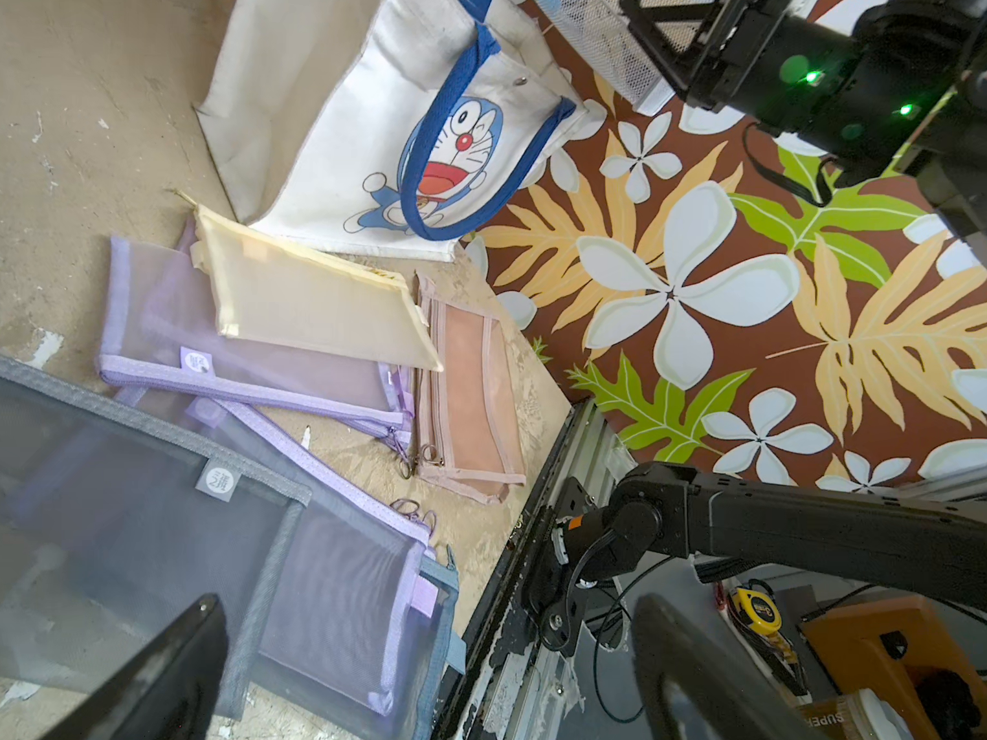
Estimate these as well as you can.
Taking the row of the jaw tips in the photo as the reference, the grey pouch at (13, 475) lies above it.
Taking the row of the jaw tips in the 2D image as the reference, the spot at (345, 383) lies above it.
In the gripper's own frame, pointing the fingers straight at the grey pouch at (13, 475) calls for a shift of 204 mm to the left and 49 mm down.
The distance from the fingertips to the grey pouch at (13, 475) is 236 mm.
